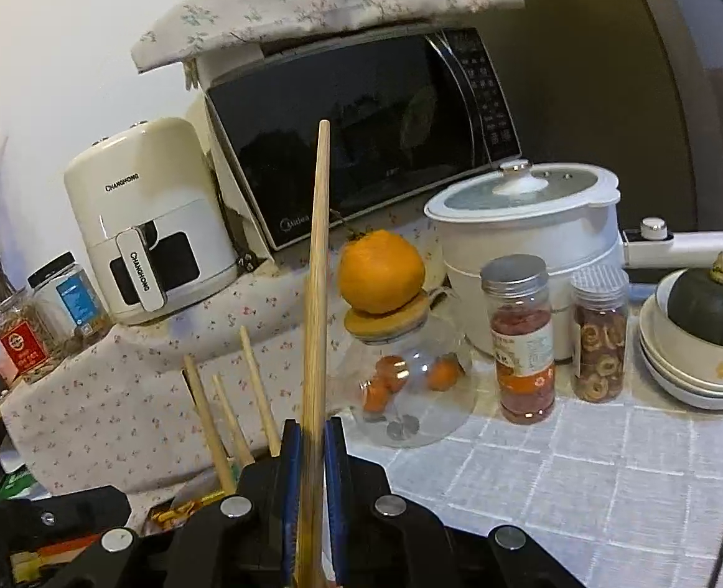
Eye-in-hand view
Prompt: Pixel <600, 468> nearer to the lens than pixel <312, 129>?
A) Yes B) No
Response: A

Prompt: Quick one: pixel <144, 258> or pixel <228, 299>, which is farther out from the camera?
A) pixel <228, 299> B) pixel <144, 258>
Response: A

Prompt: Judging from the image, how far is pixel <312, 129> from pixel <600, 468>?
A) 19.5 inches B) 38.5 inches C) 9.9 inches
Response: A

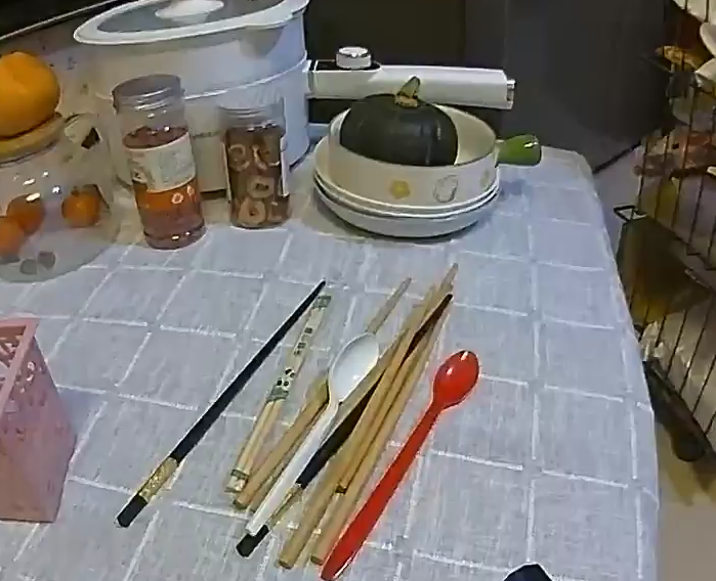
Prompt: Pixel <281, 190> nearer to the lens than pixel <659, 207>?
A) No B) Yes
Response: B

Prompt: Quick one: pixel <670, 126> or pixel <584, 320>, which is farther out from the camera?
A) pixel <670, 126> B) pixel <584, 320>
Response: A

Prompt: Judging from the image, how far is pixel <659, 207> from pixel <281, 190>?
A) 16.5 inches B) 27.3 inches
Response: A

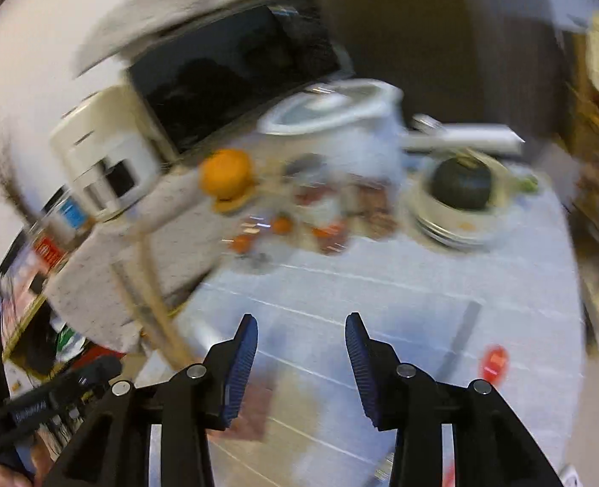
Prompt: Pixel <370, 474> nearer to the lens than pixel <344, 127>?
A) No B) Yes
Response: B

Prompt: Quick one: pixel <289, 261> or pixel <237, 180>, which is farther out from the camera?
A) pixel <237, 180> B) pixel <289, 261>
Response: B

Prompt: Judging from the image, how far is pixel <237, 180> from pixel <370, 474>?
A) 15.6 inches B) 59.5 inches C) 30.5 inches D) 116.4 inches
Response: A

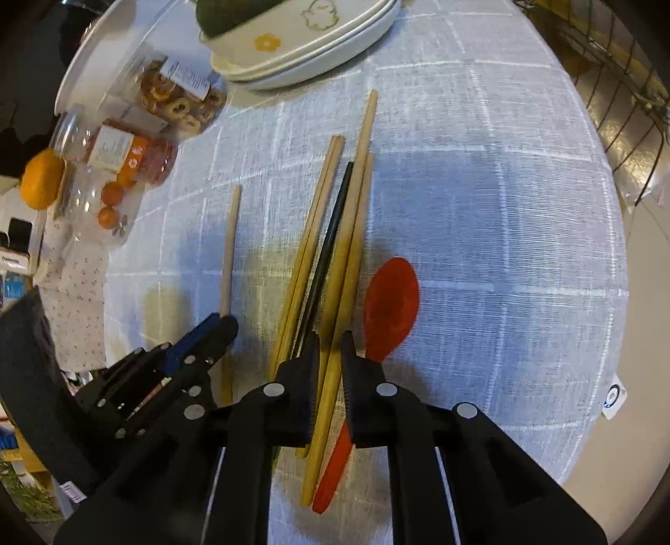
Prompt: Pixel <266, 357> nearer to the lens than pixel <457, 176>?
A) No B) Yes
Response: A

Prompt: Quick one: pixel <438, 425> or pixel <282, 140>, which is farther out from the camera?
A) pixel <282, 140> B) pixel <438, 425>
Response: A

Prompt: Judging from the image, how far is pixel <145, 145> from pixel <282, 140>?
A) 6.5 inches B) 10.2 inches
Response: A

